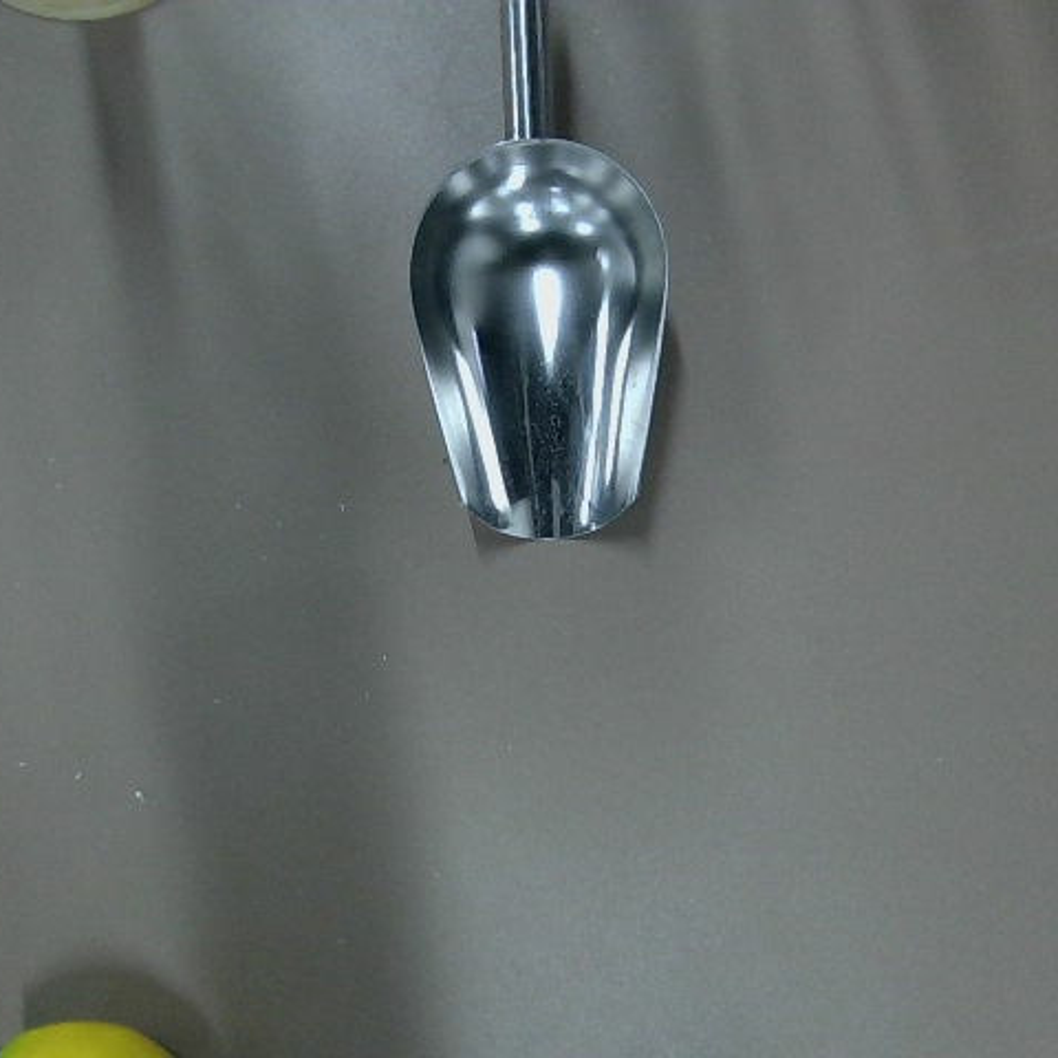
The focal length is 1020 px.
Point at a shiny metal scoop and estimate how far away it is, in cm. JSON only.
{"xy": [536, 247], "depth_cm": 38.0}
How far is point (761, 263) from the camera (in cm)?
41.1
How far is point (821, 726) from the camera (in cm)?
39.5
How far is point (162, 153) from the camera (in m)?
0.435
